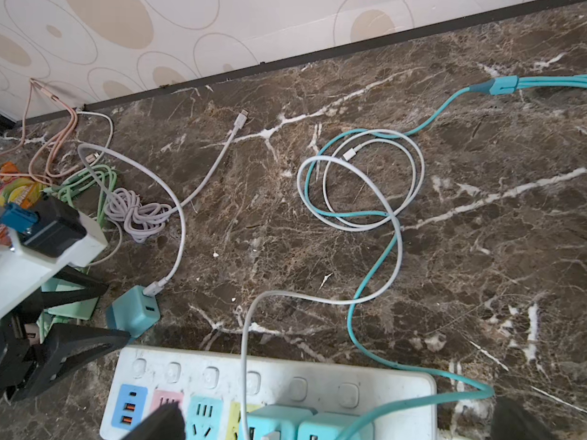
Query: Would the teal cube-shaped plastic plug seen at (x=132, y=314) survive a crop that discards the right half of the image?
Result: yes
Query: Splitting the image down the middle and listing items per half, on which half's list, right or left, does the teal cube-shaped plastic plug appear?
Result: left
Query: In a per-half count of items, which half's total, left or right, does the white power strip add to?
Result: left
